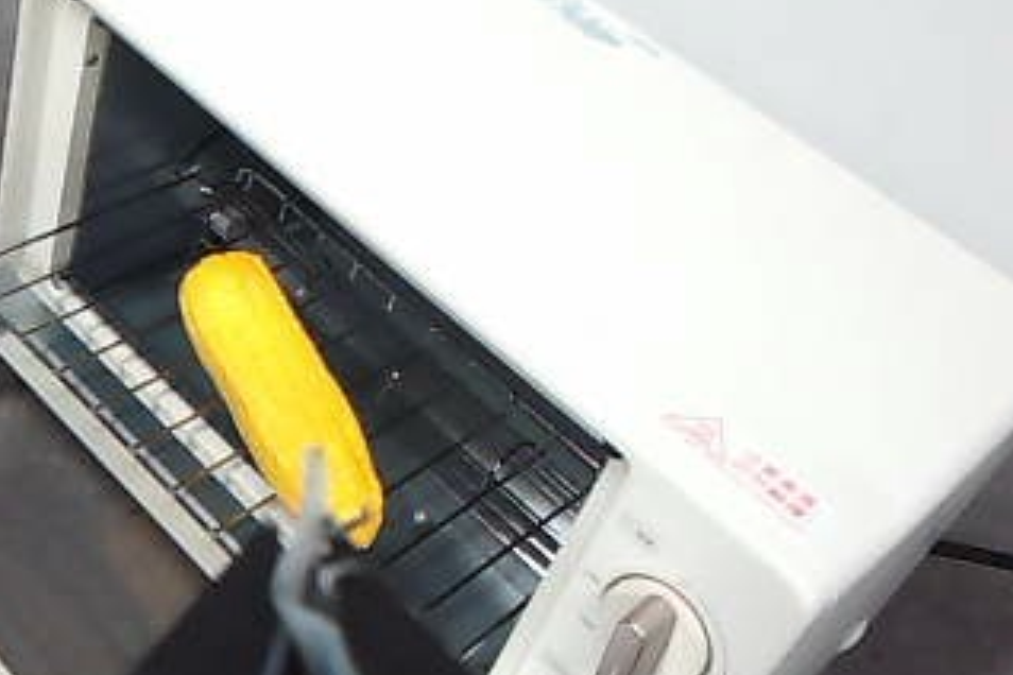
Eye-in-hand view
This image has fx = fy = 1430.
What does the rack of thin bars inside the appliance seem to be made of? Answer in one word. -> Metal
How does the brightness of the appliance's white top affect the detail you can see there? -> The top is so bright that it looks washed out, with little surface detail visible.
Would you mind estimating how wide the corn at (281, 383) is? -> About 4.0 cm
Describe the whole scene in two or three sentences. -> A white toaster oven stands open, with a long, rounded yellow item lying on the rack inside. A gripper reaches in from the bottom edge, close to the near end of the yellow item. A control knob and some faded pink markings are visible on the oven's body.
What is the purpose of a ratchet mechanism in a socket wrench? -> It lets the handle swing back without turning the fastener, so you can keep tightening or loosening without removing the wrench.
